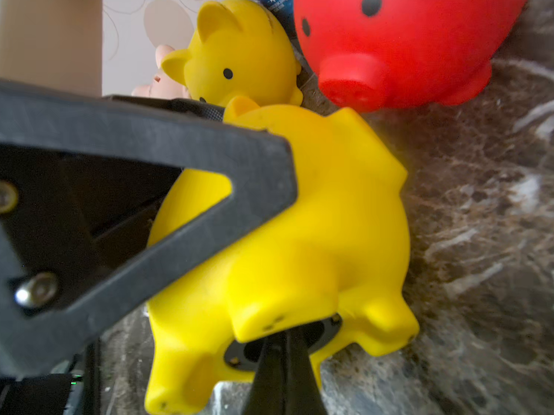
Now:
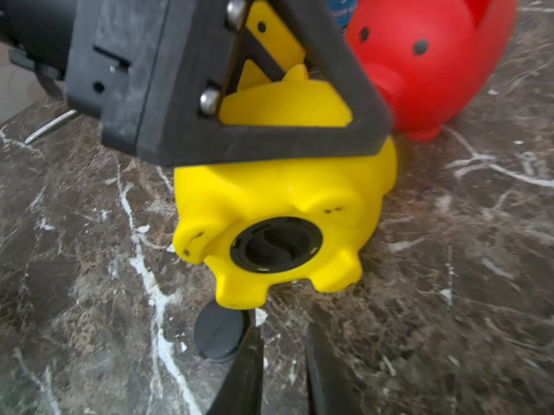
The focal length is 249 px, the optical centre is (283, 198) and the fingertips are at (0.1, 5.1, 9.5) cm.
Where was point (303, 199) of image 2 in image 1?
[236, 320]
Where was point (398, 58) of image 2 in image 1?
[352, 33]
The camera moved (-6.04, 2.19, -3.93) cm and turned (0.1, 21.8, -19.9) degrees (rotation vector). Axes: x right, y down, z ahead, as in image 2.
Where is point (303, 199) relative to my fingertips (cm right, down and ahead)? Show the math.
Same point in image 1: (236, 320)
Lens distortion: small
Corrected for the turn = (236, 320) rotated by (-0.1, -21.8, 19.9) degrees = (75, 299)
Disparity in x = 75 − 303 = -228 px
Pixels from centre = 75 − 283 = -208 px
Depth = (focal length × move right − pixels from centre × move ahead) / disparity = (249 × (-6.04) − (-208) × (-3.93)) / (-228) = (-1503.96 − 817.44) / (-228) = -2321.4 / (-228) = 10.2 cm
Right of the camera = (x − centre x) × depth / focal length = (303 − 283) × 10.2 / 249 = 0.8 cm
Down from the camera = (y − centre y) × depth / focal length = (199 − 198) × 10.2 / 249 = 0.0 cm
From the fingertips = (right, down, depth) − fingertips = (0.8, 0.0, 10.2) − (0.1, 5.1, 9.5) = (0.7, -5.1, 0.7) cm
Between the fingers? no
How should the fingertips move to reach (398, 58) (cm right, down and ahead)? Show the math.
Same point in image 1: (352, 33)
Lens distortion: small
Corrected for the turn = (352, 33) rotated by (-0.1, -21.8, 19.9) degrees = (305, 60)
Disparity in x = 305 − 398 = -93 px
Pixels from centre = 305 − 283 = 22 px
Depth = (focal length × move right − pixels from centre × move ahead) / disparity = (249 × (-6.04) − 22 × (-3.93)) / (-93) = (-1503.96 − (-86.46)) / (-93) = -1417.5 / (-93) = 15.2 cm
Right of the camera ≈ 7.0 cm
Down from the camera ≈ -8.0 cm
From the fingertips = (right, down, depth) − fingertips = (7.0, -8.0, 15.2) − (0.1, 5.1, 9.5) = (6.9, -13.1, 5.7) cm
Between the fingers? no
